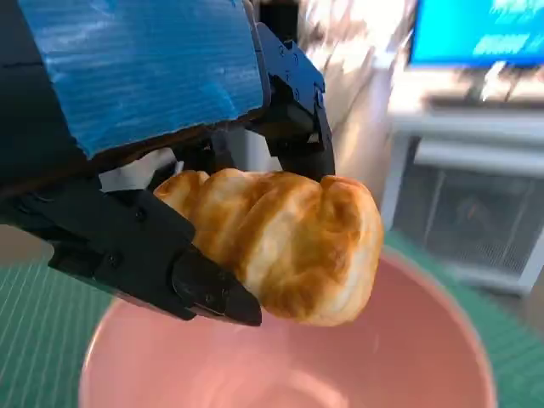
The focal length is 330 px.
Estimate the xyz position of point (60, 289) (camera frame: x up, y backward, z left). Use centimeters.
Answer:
(-8.2, -32.4, 20.6)

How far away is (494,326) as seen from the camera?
0.940 feet

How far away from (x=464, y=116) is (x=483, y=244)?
45.5 cm

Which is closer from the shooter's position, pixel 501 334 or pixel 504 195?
pixel 501 334

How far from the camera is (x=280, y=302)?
0.385 ft

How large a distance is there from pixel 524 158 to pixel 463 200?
0.665 ft

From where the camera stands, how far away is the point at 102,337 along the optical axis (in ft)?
0.517

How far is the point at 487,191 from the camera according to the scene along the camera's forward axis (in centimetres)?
95.4

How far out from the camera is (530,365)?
254 millimetres

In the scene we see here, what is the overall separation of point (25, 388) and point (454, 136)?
933 millimetres

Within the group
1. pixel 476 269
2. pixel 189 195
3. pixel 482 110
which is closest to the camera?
pixel 189 195

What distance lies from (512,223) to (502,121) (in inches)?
14.26

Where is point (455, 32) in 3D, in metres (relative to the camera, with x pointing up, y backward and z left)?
(0.443, -0.842, -0.470)

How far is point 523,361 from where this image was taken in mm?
256

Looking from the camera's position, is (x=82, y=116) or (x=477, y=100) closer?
(x=82, y=116)

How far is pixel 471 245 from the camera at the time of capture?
1.046m

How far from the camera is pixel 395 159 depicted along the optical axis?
97.5cm

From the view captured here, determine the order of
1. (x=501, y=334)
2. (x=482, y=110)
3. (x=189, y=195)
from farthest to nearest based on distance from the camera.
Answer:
(x=482, y=110)
(x=501, y=334)
(x=189, y=195)

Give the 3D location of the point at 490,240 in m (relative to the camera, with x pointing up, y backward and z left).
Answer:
(-0.105, -1.017, -0.677)

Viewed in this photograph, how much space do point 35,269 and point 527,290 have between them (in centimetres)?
126.9

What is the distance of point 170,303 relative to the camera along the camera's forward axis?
89mm

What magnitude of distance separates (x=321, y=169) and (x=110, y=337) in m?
0.130
